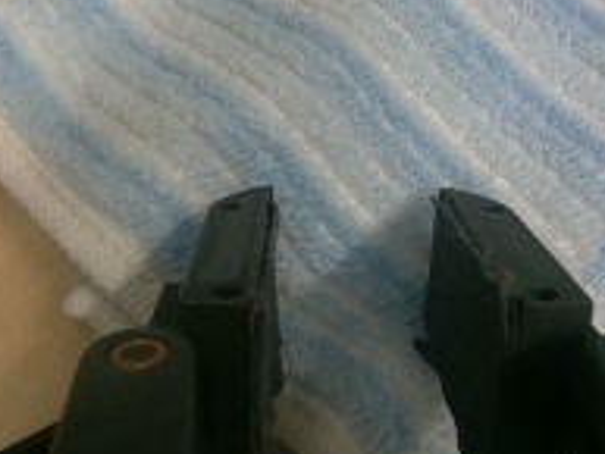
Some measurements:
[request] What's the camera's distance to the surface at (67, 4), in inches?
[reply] Around 4.9 inches
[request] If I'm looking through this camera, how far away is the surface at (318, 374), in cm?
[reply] Around 9.6 centimeters
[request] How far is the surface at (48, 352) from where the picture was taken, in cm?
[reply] Around 10.8 centimeters
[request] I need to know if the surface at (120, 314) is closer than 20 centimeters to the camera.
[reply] Yes
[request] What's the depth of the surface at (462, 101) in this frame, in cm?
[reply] Around 12.1 centimeters
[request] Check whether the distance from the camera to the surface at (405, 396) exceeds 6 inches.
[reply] No
